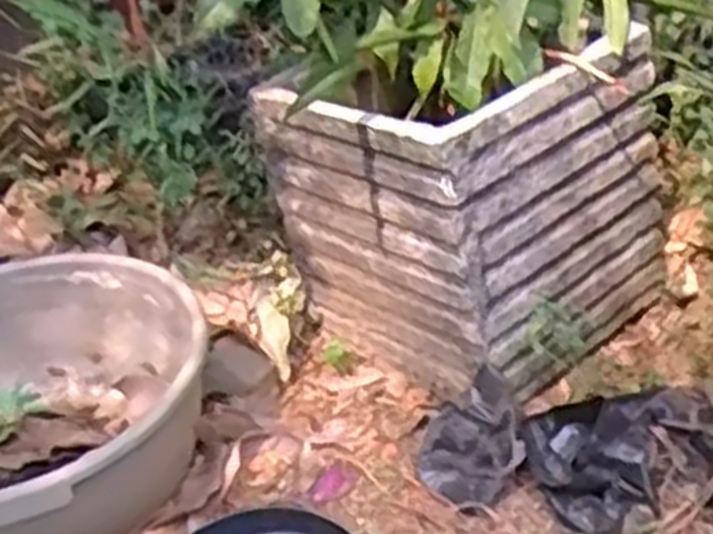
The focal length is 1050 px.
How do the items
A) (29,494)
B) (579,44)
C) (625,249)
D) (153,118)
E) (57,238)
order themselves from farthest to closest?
1. (57,238)
2. (153,118)
3. (625,249)
4. (579,44)
5. (29,494)

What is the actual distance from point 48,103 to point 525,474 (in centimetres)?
113.5

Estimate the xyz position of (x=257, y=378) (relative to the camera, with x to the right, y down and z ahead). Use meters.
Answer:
(-0.112, 0.127, 1.202)

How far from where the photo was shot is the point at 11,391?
120.7cm

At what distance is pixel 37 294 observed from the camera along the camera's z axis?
1.220 m

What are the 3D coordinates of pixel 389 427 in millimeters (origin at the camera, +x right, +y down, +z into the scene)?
(36, 174, 1133)

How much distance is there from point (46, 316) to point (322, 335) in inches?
12.58

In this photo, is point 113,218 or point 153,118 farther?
point 113,218

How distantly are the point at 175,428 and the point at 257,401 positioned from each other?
17.8 centimetres

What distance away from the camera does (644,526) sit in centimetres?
93.3

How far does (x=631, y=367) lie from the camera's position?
3.832 ft

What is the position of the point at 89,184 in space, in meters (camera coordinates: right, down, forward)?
(-0.418, -0.129, 1.681)

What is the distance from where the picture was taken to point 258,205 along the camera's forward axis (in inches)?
57.72

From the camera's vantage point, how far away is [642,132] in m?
1.119

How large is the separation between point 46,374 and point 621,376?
26.40 inches

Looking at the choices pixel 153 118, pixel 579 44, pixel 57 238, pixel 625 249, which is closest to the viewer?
pixel 579 44

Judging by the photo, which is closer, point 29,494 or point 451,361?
point 29,494

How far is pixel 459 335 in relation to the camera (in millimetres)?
1075

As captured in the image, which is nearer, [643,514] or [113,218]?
[643,514]

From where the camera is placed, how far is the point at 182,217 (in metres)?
1.527

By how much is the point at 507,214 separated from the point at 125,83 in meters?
0.612

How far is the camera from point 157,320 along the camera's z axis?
3.956 feet

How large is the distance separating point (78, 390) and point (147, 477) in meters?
0.301
